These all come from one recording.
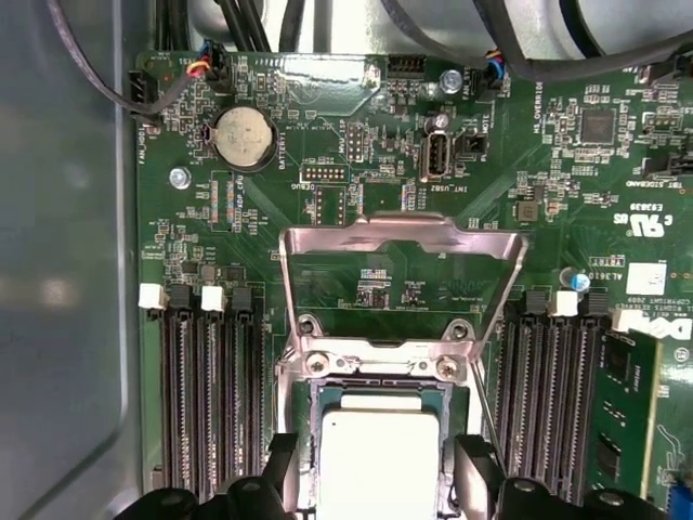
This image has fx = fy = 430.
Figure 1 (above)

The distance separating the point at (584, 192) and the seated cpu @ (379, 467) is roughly 12.3 cm.
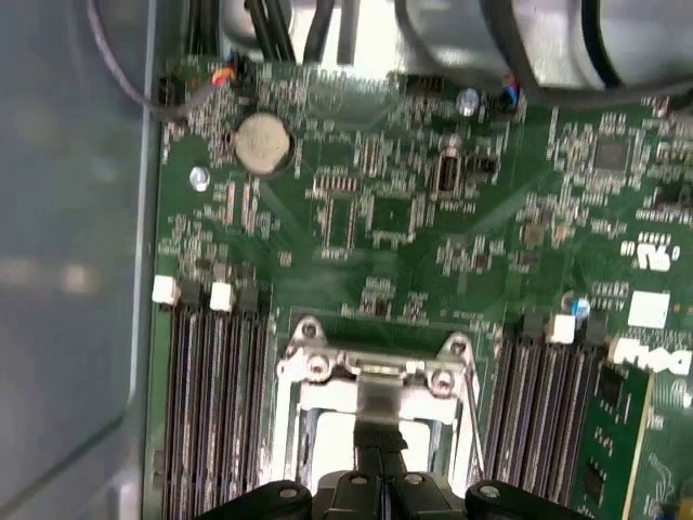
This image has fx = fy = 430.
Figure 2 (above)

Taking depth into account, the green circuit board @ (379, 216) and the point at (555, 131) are 6.9 cm apart.
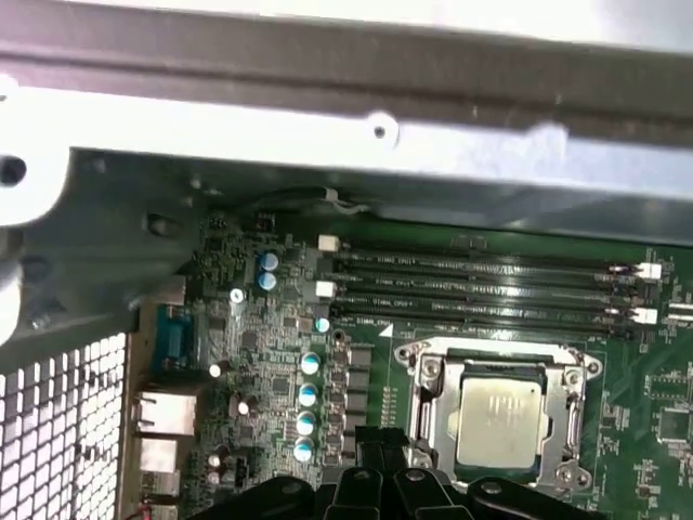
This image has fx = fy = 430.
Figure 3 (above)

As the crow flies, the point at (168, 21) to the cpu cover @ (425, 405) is 18.7 cm.
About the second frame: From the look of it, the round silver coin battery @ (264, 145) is 15.1 cm from the camera.
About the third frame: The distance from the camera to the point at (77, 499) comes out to 14.3 cm.
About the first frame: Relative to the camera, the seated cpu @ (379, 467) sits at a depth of 15.4 cm.
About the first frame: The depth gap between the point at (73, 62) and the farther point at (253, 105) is 2.6 cm.
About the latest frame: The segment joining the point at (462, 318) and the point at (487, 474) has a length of 7.6 cm.
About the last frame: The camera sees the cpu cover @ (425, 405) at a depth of 20.3 cm.
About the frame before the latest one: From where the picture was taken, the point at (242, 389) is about 16.6 cm away.
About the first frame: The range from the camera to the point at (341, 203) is 15.3 cm.
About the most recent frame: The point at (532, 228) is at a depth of 19.7 cm.
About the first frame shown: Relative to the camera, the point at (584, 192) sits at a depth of 15.1 cm.
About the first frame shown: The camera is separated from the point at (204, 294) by 14.0 cm.
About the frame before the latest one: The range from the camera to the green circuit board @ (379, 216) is 15.7 cm.
